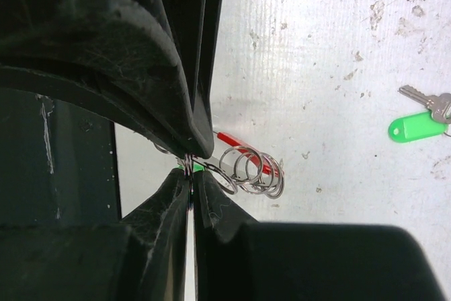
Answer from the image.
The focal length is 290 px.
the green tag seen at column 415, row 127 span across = 2 centimetres
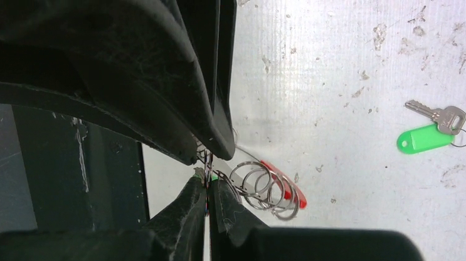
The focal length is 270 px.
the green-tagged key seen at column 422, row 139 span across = 2 centimetres
